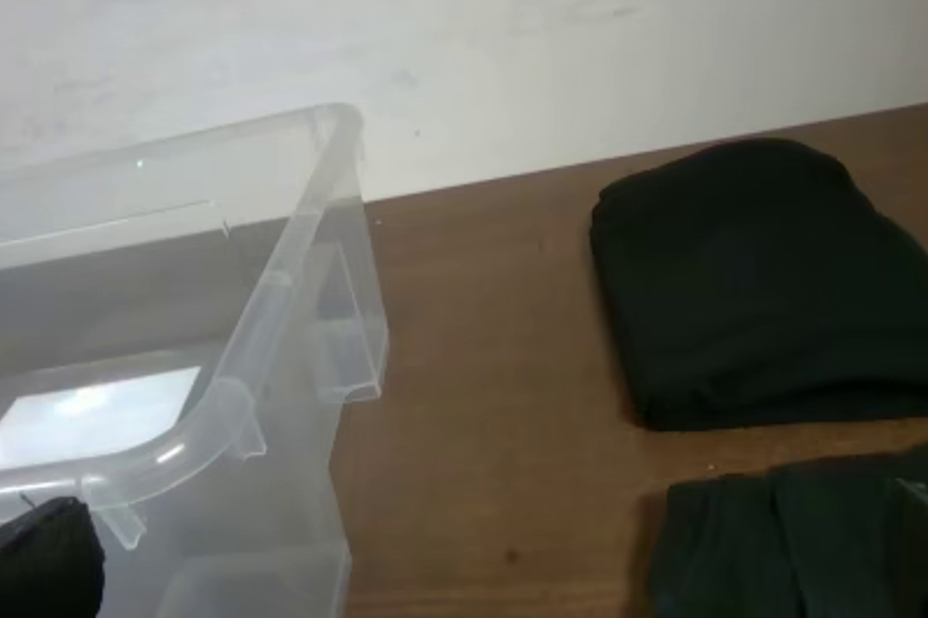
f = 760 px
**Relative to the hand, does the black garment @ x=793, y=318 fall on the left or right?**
right

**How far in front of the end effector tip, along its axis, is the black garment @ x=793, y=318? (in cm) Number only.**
22.8

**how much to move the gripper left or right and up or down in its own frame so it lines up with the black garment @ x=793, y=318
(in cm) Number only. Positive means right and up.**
15.0, -9.4

